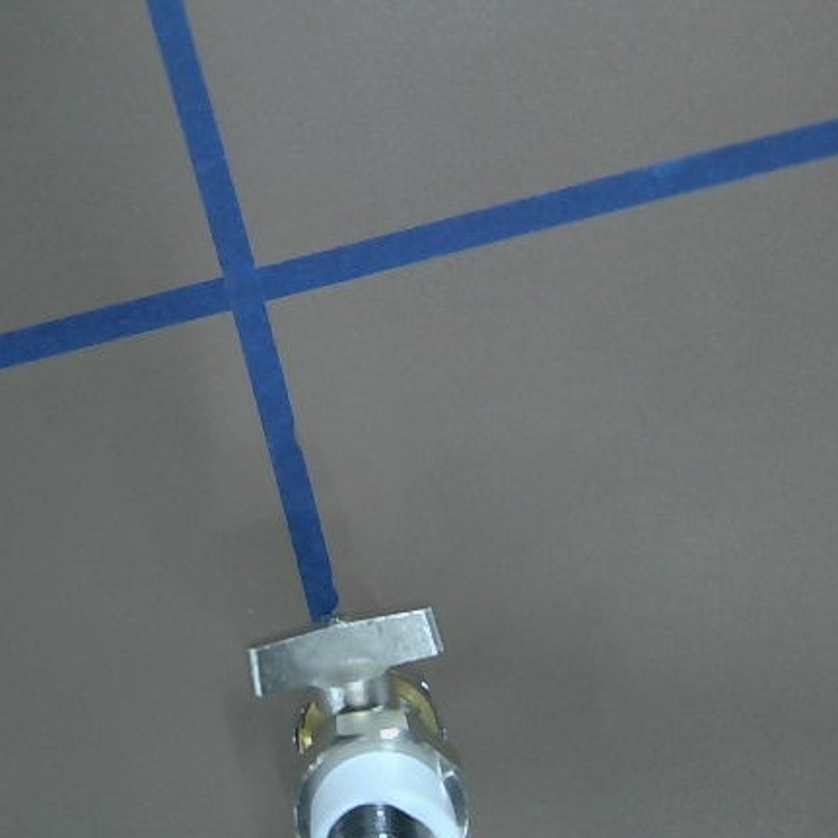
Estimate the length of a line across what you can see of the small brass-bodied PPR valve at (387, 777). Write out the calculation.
Physical span ≈ 3.6 cm
Edges: (298, 792), (457, 767)
Span in the image = √((457 - 298)² + (792 - 767)²) = 161 px
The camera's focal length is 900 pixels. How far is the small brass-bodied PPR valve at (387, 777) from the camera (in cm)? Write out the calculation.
Distance = focal length × physical span / span in the image = 900 × 3.6 / 161 = 20.1 cm
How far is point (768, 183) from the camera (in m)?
0.257
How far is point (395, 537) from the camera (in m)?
0.274
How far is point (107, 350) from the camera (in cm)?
26.8
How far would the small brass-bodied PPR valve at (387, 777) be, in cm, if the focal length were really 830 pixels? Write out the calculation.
Distance = focal length × physical span / span in the image = 830 × 3.6 / 161 = 18.6 cm
